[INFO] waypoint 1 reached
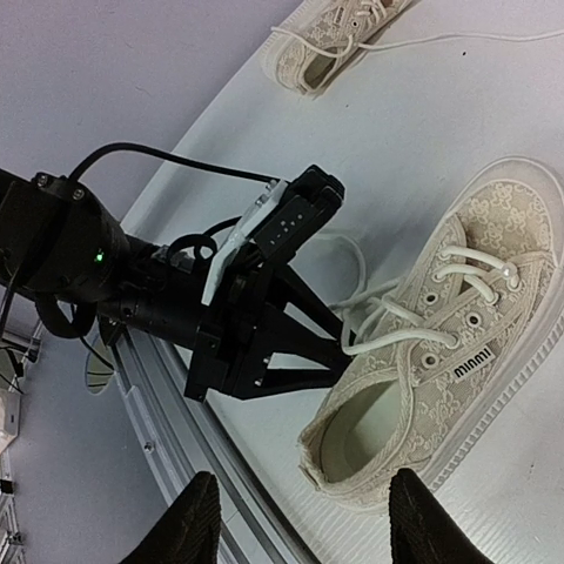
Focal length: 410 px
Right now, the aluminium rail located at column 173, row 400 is 32.5 centimeters from the gripper tips.
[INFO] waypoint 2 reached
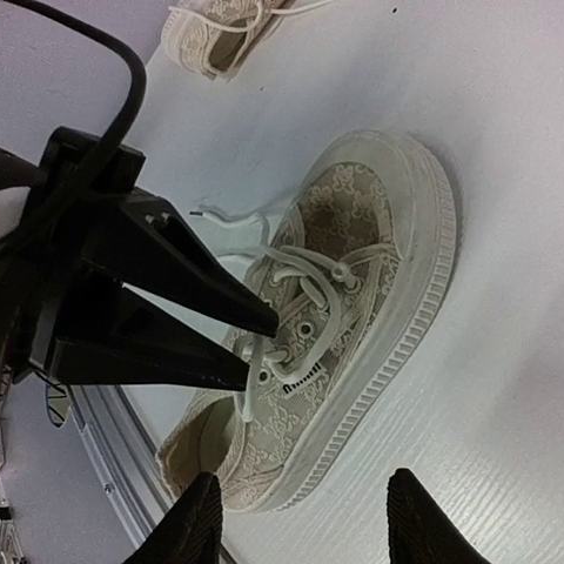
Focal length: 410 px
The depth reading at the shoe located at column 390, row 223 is 19.0 centimeters.
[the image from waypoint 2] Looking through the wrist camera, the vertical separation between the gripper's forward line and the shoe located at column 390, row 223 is 2.8 centimeters up.
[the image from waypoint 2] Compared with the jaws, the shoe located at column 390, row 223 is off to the right.
